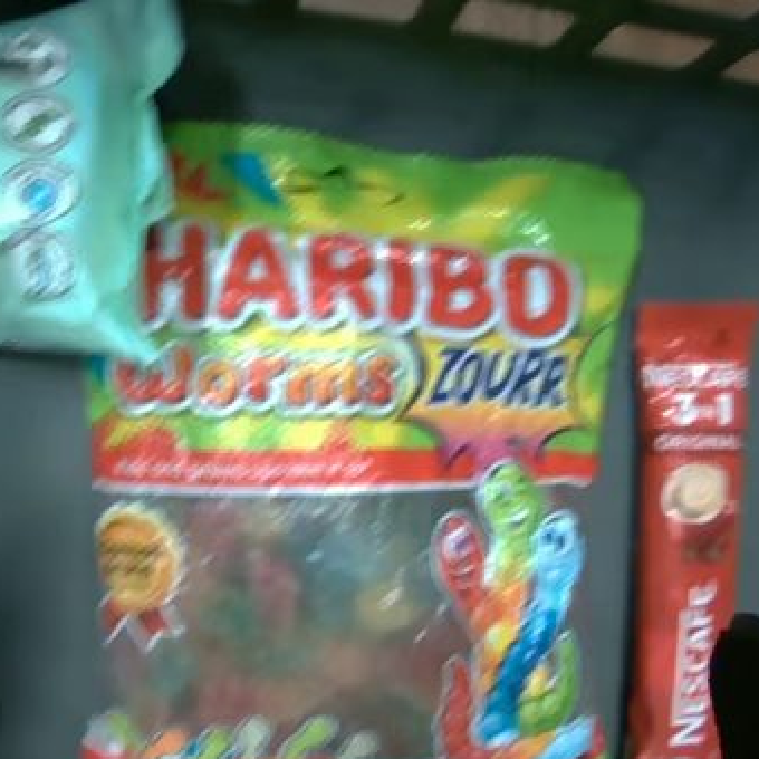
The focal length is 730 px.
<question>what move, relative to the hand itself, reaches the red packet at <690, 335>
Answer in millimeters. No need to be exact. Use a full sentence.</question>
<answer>Measured from the fingertips in the gripper frame, the red packet at <690, 335> lies 98 mm right, 0 mm up and 120 mm forward.</answer>
